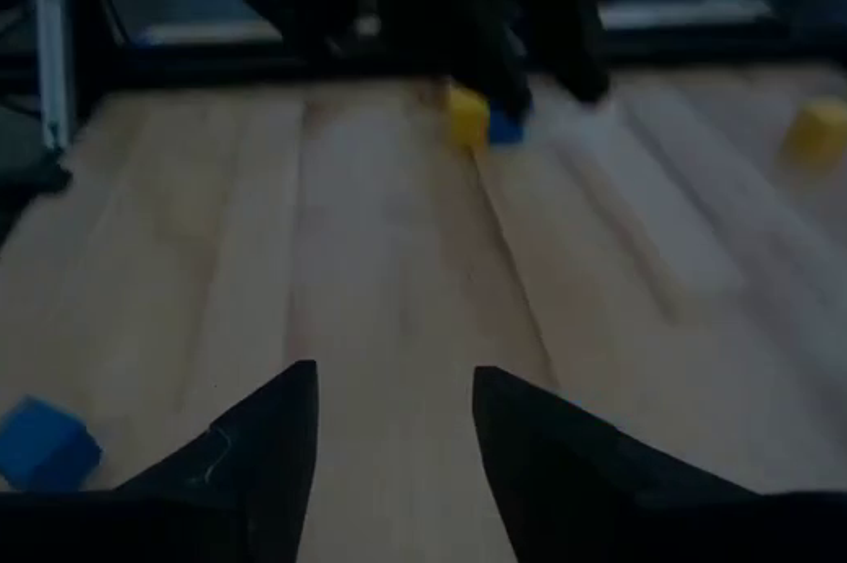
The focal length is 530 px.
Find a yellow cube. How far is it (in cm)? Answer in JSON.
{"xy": [826, 127], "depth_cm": 39.0}
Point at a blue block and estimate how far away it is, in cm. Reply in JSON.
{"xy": [41, 449], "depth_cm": 21.5}
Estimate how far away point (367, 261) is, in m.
0.34
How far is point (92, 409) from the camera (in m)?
0.26
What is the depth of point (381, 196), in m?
0.39
